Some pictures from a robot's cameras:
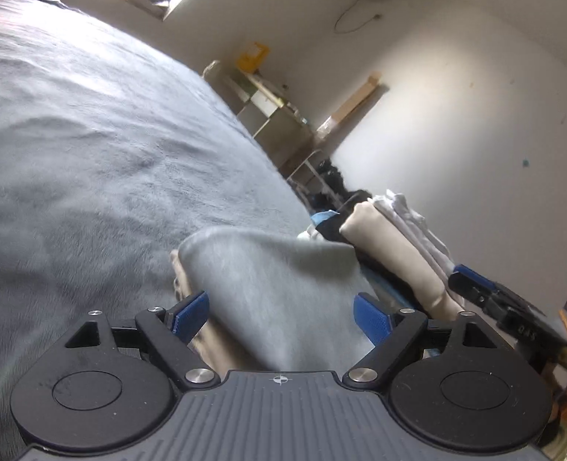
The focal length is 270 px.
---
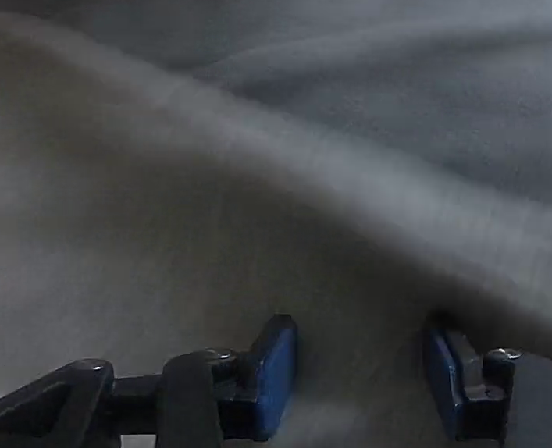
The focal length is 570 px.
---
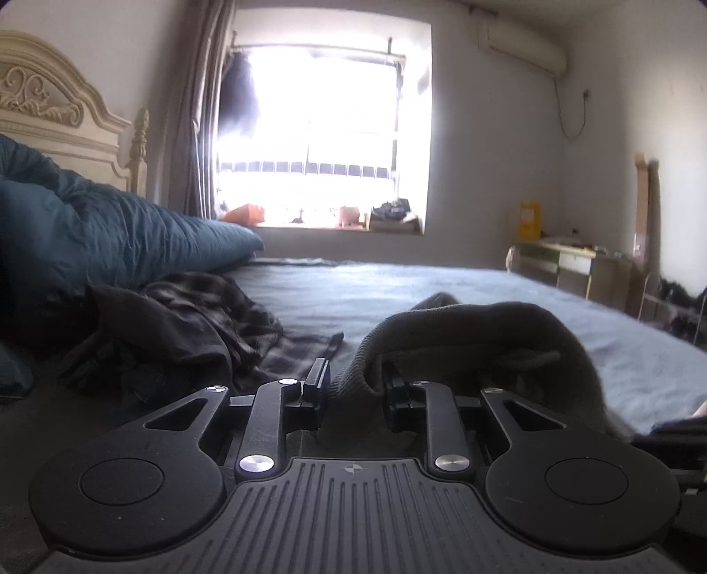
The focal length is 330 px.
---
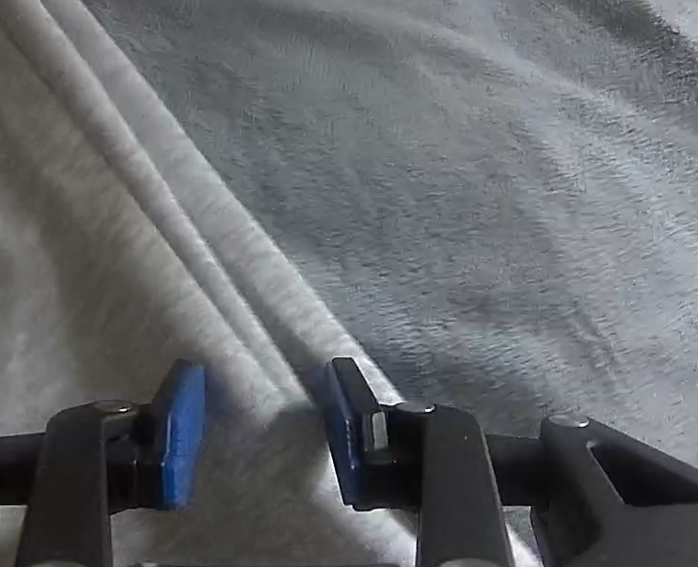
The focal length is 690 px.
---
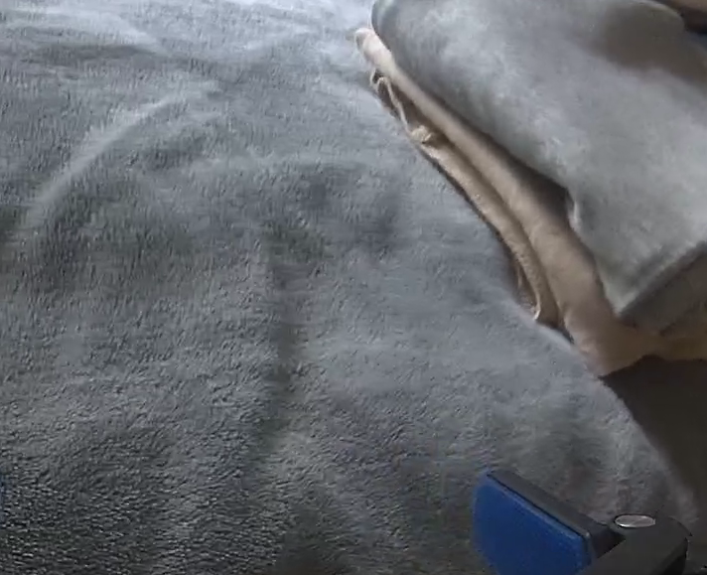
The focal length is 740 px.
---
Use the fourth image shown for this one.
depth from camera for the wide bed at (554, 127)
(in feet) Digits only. 0.8
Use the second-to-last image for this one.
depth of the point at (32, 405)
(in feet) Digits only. 0.5
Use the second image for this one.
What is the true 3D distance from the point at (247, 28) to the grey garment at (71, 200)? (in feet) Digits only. 0.4
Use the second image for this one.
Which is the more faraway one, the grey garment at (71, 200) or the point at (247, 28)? point at (247, 28)
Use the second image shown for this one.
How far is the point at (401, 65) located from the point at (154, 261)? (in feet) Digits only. 0.4
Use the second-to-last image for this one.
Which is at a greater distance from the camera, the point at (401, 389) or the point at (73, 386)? point at (401, 389)
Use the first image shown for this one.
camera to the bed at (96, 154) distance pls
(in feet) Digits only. 1.0
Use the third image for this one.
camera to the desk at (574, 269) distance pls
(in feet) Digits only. 5.4
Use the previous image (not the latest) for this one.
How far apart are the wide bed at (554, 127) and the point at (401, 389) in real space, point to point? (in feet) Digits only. 0.4
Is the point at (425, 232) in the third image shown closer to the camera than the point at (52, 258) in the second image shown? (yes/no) no
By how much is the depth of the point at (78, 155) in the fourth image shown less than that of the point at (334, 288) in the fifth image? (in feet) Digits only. 0.3
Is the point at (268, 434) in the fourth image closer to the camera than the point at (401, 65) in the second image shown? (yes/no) yes
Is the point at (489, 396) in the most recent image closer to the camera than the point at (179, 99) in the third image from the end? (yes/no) yes
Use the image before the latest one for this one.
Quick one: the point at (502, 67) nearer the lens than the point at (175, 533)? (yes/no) no
